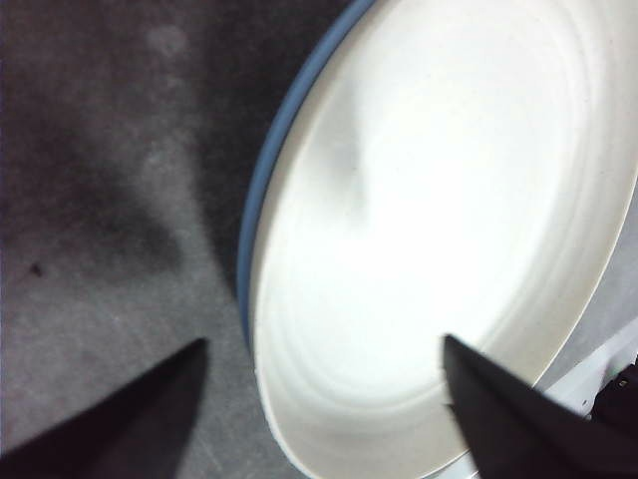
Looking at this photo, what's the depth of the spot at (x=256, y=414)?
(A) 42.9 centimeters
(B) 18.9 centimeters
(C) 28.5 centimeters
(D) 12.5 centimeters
(B)
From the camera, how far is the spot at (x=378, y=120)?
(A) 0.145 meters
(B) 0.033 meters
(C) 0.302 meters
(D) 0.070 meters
(A)
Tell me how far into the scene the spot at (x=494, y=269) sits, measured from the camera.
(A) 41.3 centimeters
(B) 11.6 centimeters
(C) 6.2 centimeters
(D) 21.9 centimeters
(D)
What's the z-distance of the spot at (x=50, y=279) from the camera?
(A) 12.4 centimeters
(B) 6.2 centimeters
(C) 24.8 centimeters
(A)
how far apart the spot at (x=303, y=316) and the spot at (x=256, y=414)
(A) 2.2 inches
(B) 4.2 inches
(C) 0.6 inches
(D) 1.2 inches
(A)
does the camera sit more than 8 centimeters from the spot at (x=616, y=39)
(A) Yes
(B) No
(A)
